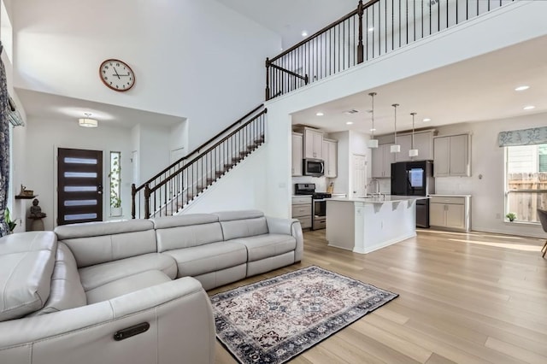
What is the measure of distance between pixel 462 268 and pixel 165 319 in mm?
4072

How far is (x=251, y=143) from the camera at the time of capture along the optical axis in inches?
256

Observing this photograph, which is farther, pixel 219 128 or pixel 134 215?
pixel 219 128

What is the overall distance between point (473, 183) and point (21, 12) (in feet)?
32.7

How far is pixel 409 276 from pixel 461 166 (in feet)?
15.7

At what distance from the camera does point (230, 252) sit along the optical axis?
3.07m

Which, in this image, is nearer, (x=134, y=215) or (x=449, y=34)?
(x=449, y=34)

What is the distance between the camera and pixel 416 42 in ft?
10.8

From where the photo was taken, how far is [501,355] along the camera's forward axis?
183 centimetres

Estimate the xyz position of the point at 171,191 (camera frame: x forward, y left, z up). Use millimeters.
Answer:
(5363, 2149, -207)

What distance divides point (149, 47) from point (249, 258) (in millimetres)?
4861

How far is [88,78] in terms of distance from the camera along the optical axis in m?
4.61

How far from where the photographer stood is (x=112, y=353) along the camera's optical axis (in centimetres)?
111

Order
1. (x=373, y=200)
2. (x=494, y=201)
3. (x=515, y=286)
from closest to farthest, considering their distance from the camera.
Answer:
(x=515, y=286)
(x=373, y=200)
(x=494, y=201)

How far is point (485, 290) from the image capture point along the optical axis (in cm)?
290

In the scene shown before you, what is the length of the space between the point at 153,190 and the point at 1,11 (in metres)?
3.14

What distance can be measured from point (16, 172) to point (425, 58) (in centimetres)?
655

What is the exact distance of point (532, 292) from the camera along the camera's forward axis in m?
2.84

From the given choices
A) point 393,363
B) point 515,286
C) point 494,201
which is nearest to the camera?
point 393,363

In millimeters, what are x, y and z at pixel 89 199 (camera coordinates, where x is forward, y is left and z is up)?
(6297, 4550, -433)

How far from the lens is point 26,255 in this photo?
5.17 ft

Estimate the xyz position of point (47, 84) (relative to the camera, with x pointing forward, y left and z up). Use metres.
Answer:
(4.25, 3.77, 1.63)

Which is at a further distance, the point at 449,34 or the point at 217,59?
the point at 217,59
